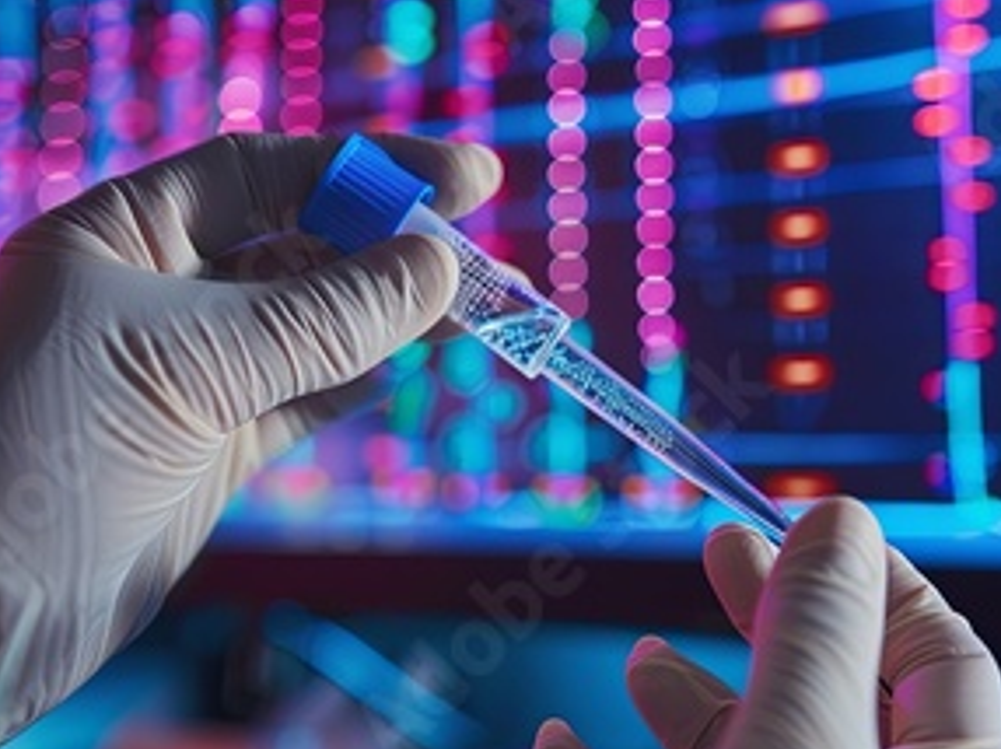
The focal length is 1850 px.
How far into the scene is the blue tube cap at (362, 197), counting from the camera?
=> It's roughly 0.377 m from the lens.
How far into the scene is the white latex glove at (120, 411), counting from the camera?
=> It's roughly 0.378 m from the lens.
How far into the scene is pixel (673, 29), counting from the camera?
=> It's roughly 0.463 m from the lens.
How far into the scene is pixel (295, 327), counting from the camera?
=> It's roughly 0.377 m from the lens.
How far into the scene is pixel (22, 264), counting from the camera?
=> It's roughly 0.383 m from the lens.
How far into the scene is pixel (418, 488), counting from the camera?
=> It's roughly 0.501 m from the lens.
